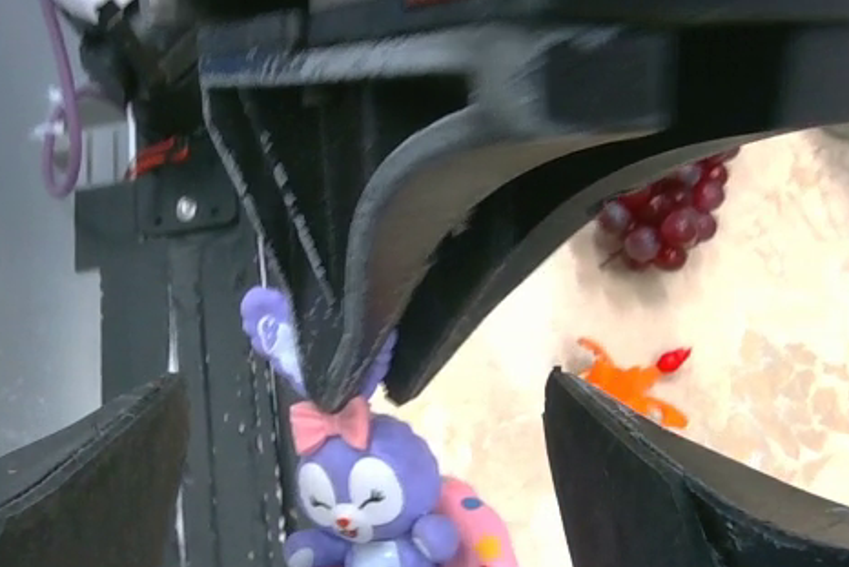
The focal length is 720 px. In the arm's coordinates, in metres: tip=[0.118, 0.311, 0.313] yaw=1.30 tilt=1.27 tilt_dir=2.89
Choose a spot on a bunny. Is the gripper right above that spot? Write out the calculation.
Bunny: at (358, 536)
Going straight down, the gripper lands at: (363, 385)
Offset right in the image ≈ -0.004 m
Offset up in the image ≈ -0.028 m
Image right, in the arm's axes = (cos(yaw), sin(yaw)) = (cos(1.30), sin(1.30)) = (0.267, 0.964)
Image up, in the arm's axes = (-sin(yaw), cos(yaw)) = (-0.964, 0.267)
Move = offset right · image right + offset up · image up = -0.004 · (0.267, 0.964) + (-0.028) · (-0.964, 0.267) = (0.026, -0.011) m
Target = tip + move = (0.118, 0.311) + (0.026, -0.011) = (0.144, 0.300) m
Distance to move = √(0.026² + (-0.011)²) = 0.028 m
Lined up (within 0.02 m)? 0.028 ≥ 0.02, so no
